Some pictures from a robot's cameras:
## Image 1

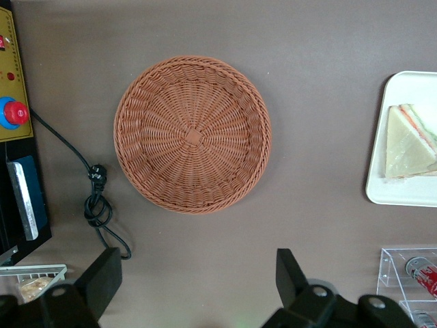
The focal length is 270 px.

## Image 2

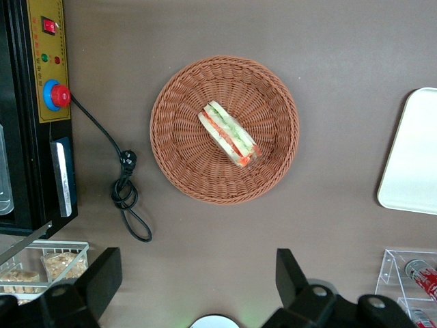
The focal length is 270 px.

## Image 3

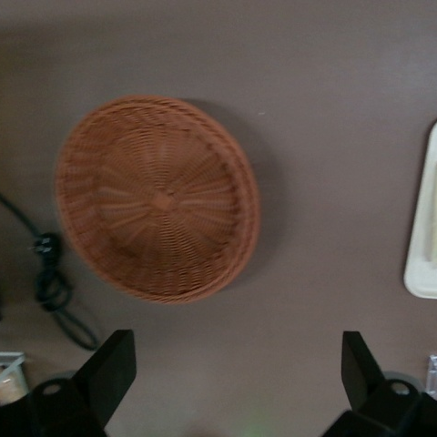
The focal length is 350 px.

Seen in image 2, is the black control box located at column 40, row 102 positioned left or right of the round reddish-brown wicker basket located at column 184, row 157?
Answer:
left
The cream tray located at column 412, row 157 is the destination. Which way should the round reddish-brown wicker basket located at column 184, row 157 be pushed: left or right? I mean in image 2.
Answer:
right
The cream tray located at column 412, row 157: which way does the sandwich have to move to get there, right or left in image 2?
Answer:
right
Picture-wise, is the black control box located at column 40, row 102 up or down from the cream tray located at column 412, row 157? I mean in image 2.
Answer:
up
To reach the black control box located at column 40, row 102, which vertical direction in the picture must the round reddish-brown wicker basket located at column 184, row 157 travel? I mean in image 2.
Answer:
up
